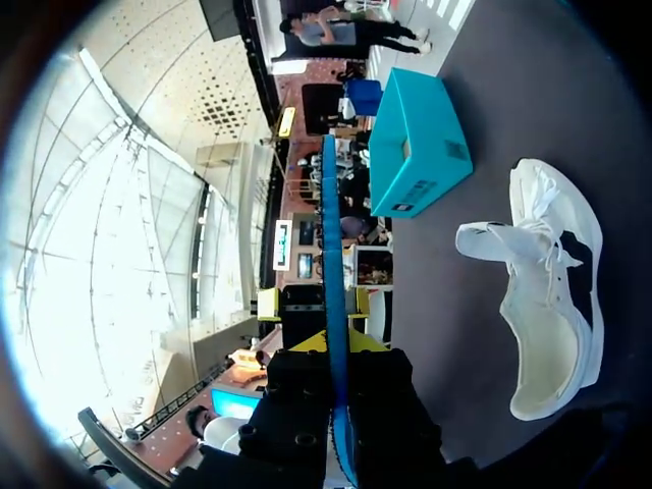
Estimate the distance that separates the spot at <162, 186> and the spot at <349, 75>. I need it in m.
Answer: My estimate is 5.929 m.
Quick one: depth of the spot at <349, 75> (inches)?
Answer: It's 185.7 in away.
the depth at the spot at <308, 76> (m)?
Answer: The camera is 5.077 m from the spot at <308, 76>.
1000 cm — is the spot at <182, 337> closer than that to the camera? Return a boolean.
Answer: true
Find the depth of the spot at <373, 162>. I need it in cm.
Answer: Estimated at 72.4 cm.
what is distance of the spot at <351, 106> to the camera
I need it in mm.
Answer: Roughly 2611 mm.
